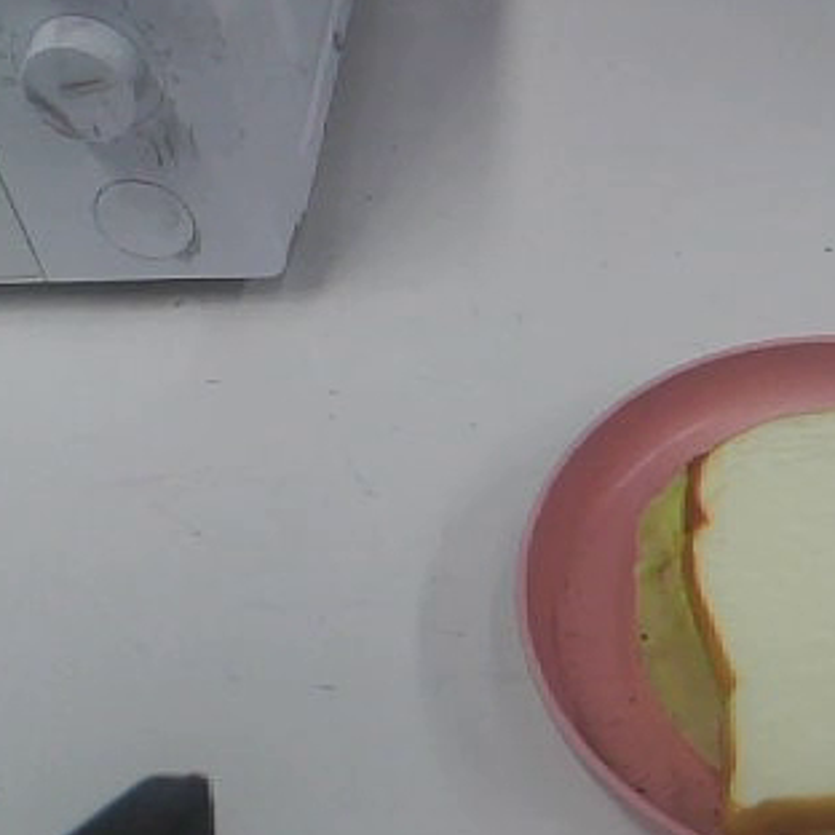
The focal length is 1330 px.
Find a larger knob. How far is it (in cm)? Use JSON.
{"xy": [92, 89], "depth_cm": 43.9}
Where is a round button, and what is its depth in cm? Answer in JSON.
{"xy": [145, 218], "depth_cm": 49.9}
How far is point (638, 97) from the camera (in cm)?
63.0
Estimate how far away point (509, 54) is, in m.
0.656
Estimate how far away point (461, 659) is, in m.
0.424
